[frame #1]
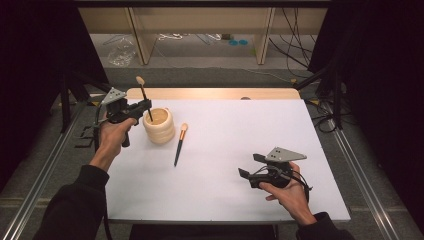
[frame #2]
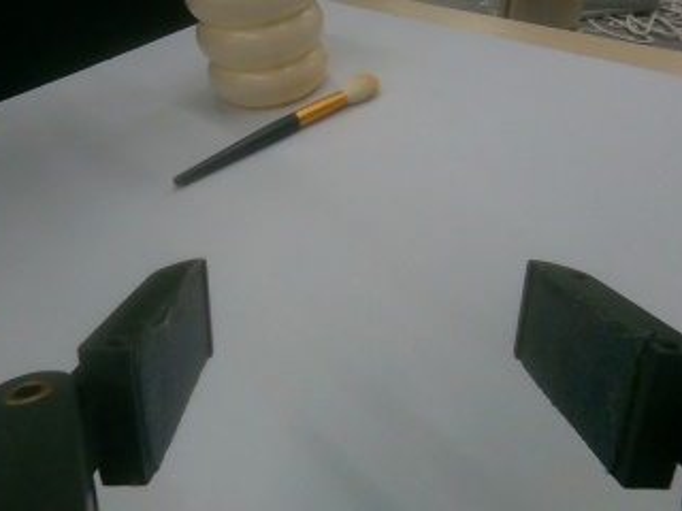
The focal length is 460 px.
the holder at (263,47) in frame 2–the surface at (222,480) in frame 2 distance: 29.3 cm
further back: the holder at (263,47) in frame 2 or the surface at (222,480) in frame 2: the holder at (263,47) in frame 2
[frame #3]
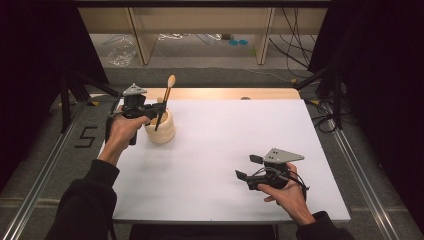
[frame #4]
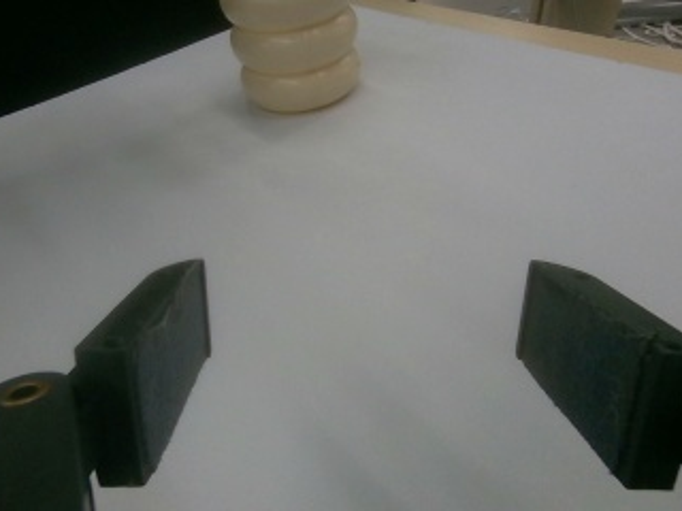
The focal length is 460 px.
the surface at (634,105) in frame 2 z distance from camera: 33.5 cm
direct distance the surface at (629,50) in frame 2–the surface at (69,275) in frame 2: 50.3 cm
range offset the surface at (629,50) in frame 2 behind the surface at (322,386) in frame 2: 23.7 cm
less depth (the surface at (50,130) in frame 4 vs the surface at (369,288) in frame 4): the surface at (369,288) in frame 4
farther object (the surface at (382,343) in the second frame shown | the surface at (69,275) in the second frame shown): the surface at (69,275) in the second frame shown
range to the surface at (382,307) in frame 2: 22.8 cm
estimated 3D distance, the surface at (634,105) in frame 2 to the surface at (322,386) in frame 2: 30.1 cm
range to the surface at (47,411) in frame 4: 5.9 cm
